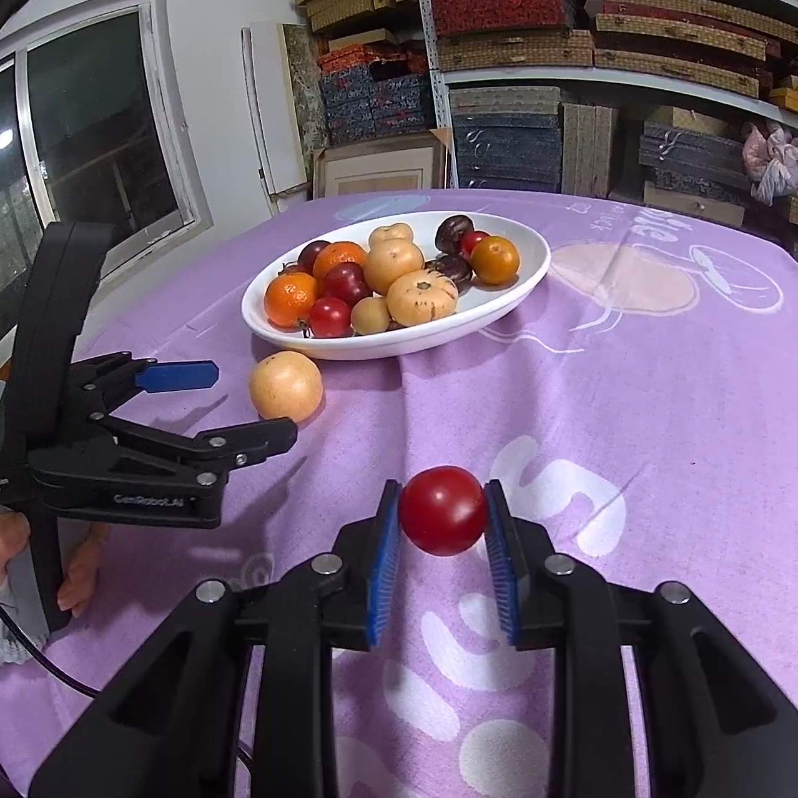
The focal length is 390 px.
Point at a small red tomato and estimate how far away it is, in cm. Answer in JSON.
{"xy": [441, 506], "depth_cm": 10.6}
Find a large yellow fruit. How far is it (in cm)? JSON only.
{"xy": [285, 382], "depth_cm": 20.3}
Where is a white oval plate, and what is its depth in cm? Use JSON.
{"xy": [403, 343], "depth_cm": 21.7}
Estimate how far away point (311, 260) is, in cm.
32.0
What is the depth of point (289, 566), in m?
0.154
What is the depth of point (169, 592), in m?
0.142
